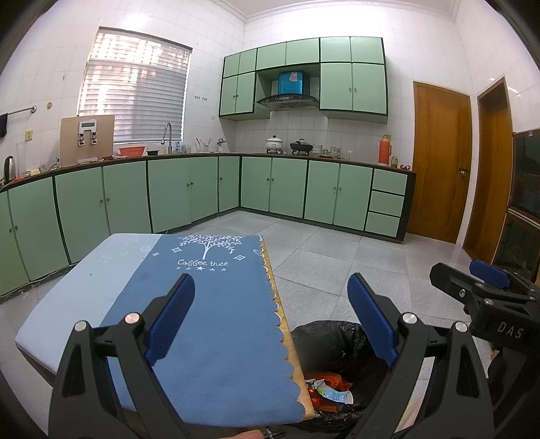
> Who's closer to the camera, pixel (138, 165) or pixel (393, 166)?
Pixel (138, 165)
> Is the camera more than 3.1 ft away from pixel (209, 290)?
No
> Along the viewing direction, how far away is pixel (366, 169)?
6.4 ft
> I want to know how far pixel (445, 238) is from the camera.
6.8 ft
